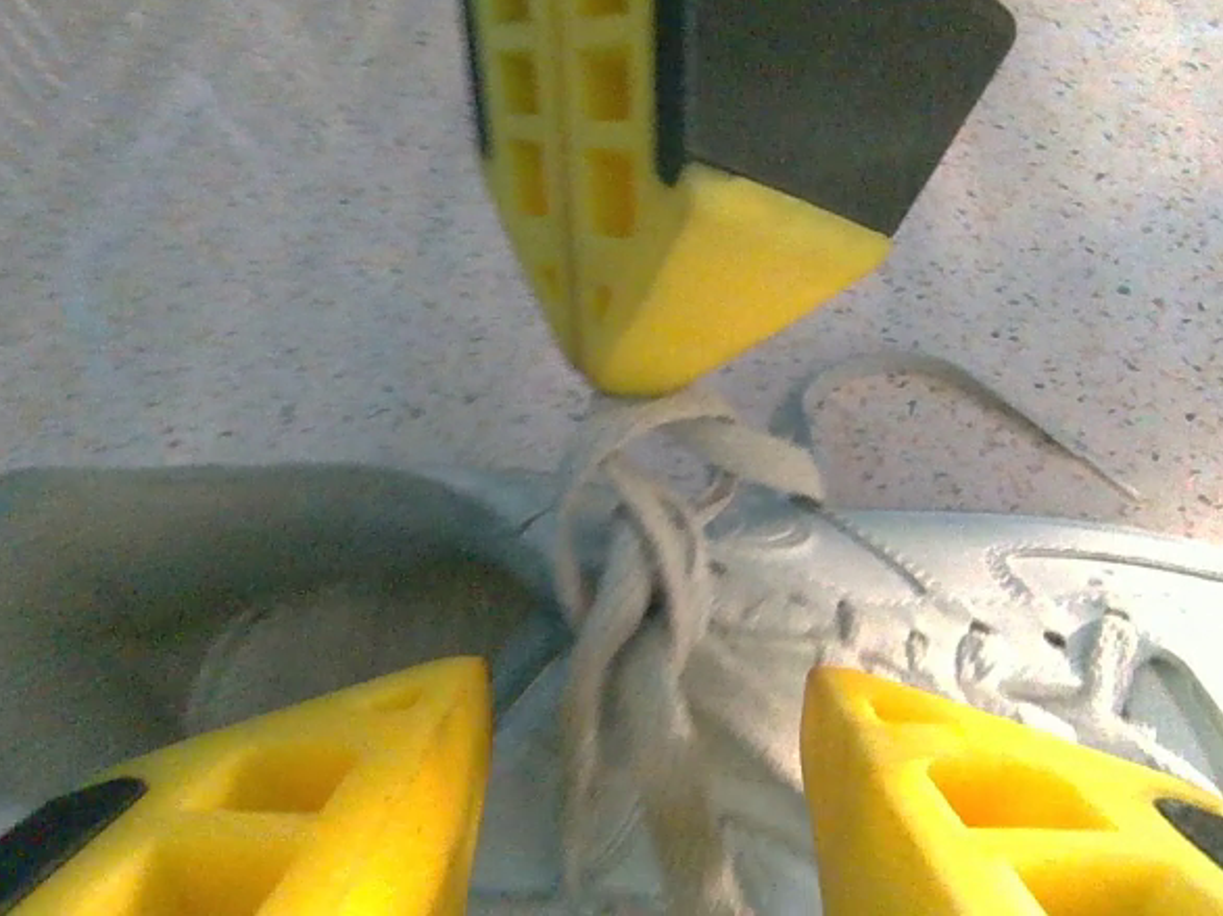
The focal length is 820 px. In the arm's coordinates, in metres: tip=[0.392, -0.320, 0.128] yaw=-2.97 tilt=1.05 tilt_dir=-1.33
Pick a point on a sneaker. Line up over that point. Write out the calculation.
Sneaker: at (645, 768)
Going straight down, the gripper lands at: (650, 722)
Gap right in the picture ~ -0.001 m
Gap up in the picture ~ -0.004 m
Picture right, in the arm's axes = (cos(yaw), sin(yaw)) = (cos(-2.97), sin(-2.97)) = (-0.985, -0.171)
Picture up, in the arm's axes = (-sin(yaw), cos(yaw)) = (0.171, -0.985)
Move = gap right * picture right + gap up * picture up = -0.001 * (-0.985, -0.171) + (-0.004) * (0.171, -0.985) = (0.000, 0.004) m
Target = tip + move = (0.392, -0.320) + (0.000, 0.004) = (0.392, -0.316) m
Distance to move = sqrt(0.000**2 + 0.004**2) = 0.004 m
Lined up before the move (within 0.02 m)? 0.004 < 0.02, so yes
